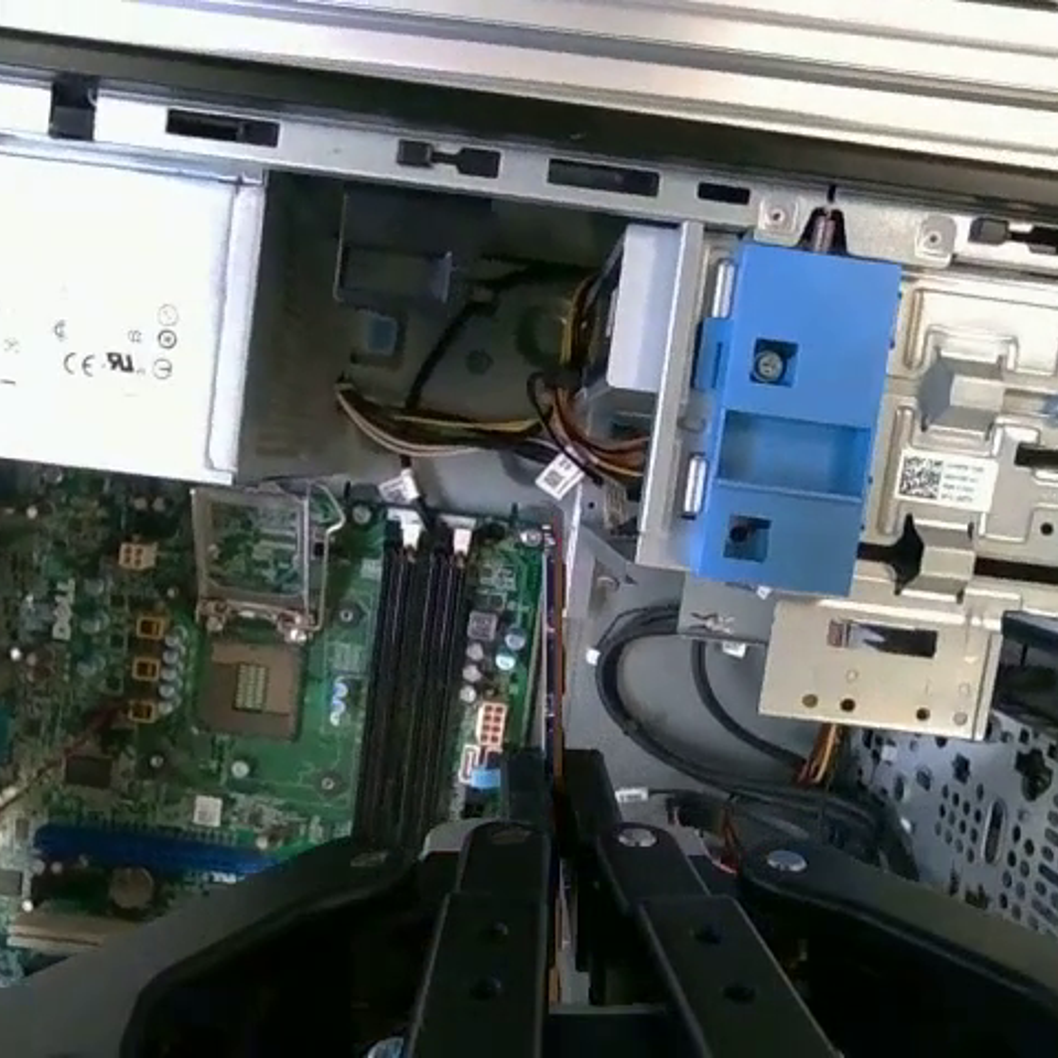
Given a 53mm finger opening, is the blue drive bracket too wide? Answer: no
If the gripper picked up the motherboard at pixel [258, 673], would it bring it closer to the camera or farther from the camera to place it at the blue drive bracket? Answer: closer
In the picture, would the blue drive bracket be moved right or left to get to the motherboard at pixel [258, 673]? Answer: left
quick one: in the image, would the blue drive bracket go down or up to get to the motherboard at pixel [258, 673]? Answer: down
